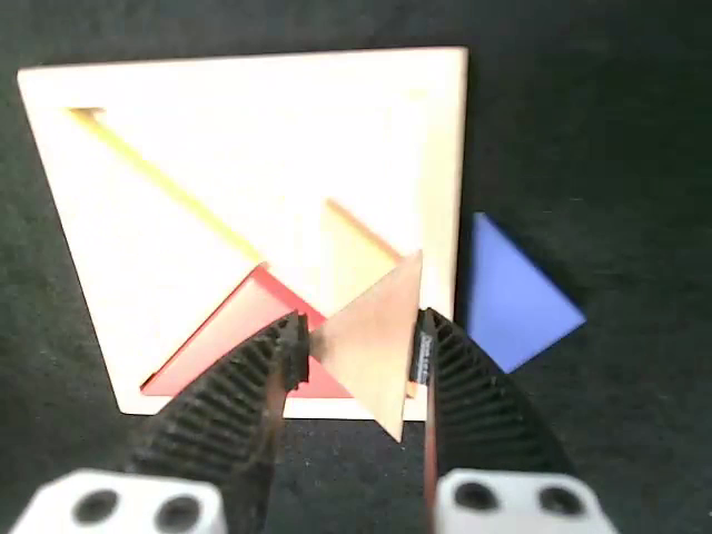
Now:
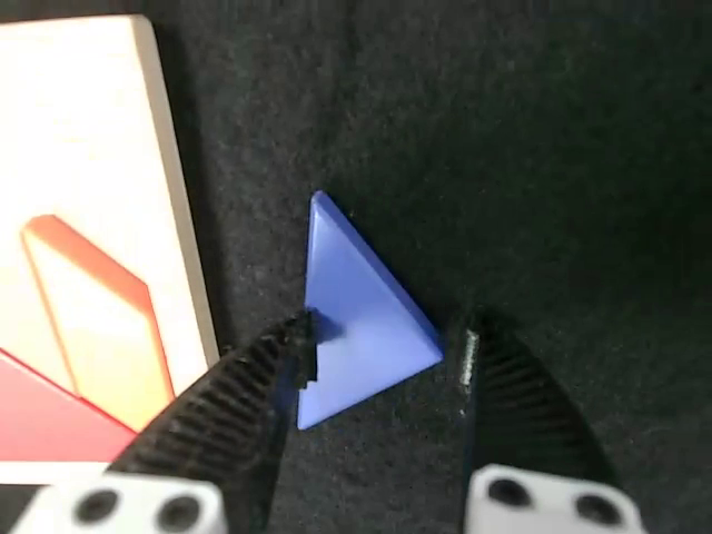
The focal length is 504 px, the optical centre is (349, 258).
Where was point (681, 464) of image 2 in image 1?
out of view
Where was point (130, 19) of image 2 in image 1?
[460, 50]
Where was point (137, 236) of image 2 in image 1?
[412, 214]
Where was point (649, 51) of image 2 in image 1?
out of view
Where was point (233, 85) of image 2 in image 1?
[511, 100]
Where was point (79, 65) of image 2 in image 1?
[409, 83]
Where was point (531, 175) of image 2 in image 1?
out of view
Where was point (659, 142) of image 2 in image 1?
out of view
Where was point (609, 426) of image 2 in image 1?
out of view
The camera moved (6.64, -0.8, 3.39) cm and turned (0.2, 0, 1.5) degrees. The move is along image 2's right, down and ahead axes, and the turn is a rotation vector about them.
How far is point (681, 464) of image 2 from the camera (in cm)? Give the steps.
In image 1: out of view, so can't triangulate
Depth by eye ≈ 14.1 cm
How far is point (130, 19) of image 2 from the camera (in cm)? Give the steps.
In image 1: (460, 50)
Lens distortion: small
Corrected for the turn = (460, 50) rotated by (-0.2, 0, -1.5) degrees = (454, 49)
Shift in x = 454 - 130 = 324 px
Pixels from centre = 454 - 349 = 105 px
Depth = (focal length * move right - pixels from centre * move ahead) / shift = (504 * 6.64 - 105 * 3.39) / 324 = (3346.56 - 355.95) / 324 = 2990.61 / 324 = 9.2 cm
